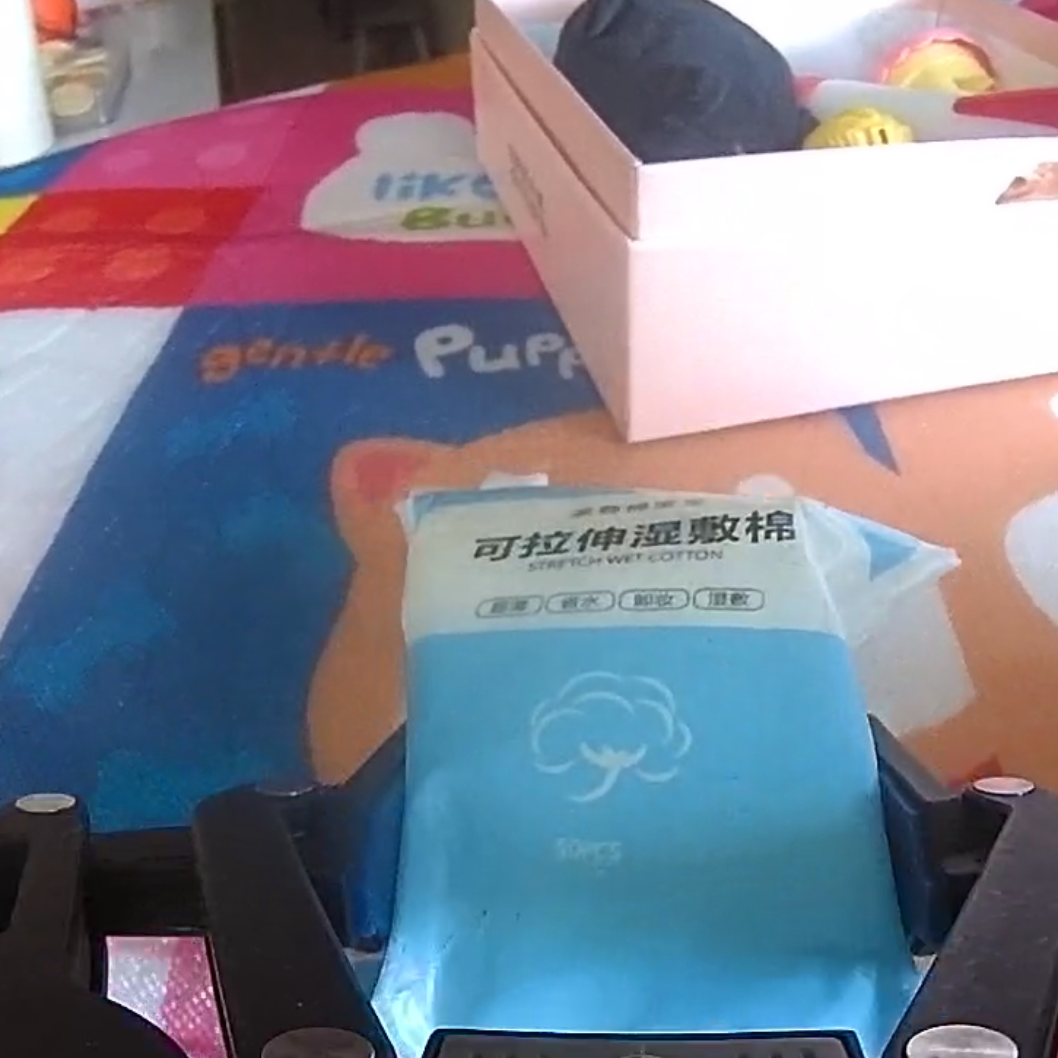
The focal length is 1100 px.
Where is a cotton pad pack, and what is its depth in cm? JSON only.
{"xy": [647, 836], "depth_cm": 11.3}
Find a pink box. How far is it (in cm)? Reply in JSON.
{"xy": [736, 289], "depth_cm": 23.7}
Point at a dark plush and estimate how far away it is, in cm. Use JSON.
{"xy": [679, 79], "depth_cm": 32.1}
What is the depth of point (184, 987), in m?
0.14
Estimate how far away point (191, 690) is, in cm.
19.1
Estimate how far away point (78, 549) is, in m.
0.22
